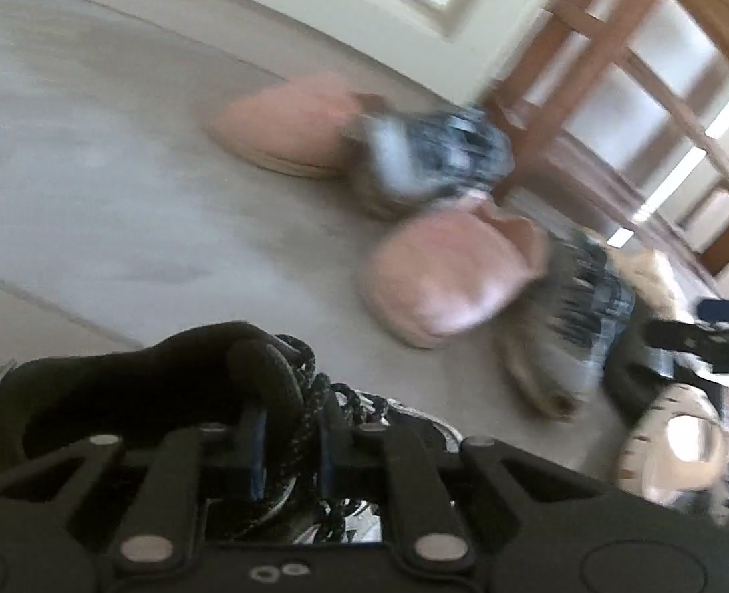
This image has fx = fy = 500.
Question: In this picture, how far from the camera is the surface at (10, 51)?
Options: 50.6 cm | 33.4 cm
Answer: 33.4 cm

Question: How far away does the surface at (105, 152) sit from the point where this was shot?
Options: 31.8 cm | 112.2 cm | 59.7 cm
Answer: 31.8 cm

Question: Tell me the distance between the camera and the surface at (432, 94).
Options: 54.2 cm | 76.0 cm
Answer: 54.2 cm

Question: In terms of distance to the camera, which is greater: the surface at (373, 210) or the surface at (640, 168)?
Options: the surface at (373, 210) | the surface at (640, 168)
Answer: the surface at (640, 168)

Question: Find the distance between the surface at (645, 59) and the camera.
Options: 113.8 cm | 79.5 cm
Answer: 79.5 cm

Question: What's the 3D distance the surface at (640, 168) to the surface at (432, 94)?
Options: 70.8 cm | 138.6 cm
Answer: 70.8 cm

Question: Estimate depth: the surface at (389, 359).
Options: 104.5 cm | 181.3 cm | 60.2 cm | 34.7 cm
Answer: 34.7 cm

